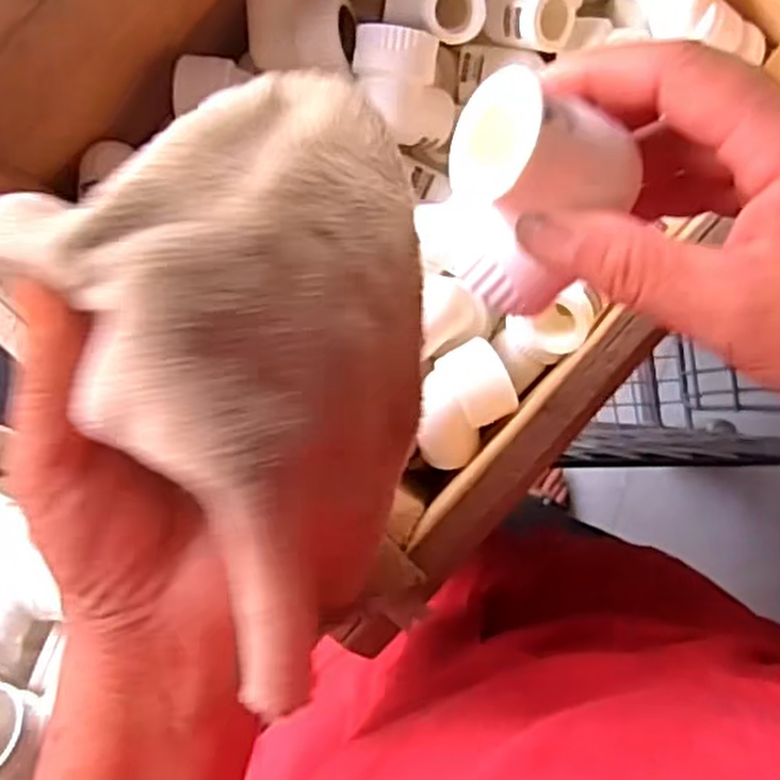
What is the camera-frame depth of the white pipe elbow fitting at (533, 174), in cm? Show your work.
Opposite edges: (525, 65), (525, 316)
True span parallel to the image plane ≈ 7.2 cm
Apparent span = 316 − 65 = 251 px
Focal length ≈ 820 px
Distance from the camera = focal length × true span / apparent span = 820 × 7.2 / 251 = 23.5 cm
